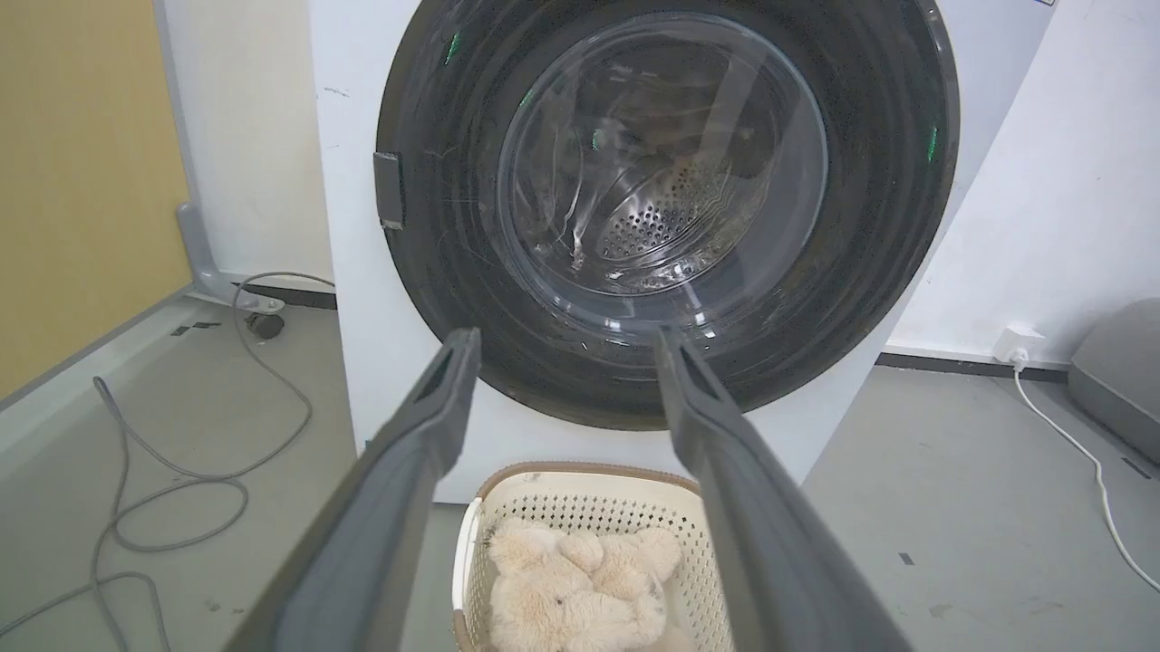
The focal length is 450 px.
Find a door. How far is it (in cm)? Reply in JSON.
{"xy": [435, 136], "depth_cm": 35.5}
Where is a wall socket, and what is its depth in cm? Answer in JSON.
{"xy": [1014, 342], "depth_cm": 115.7}
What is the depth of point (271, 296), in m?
1.041
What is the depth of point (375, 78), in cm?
35.3
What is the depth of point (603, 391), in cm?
48.9
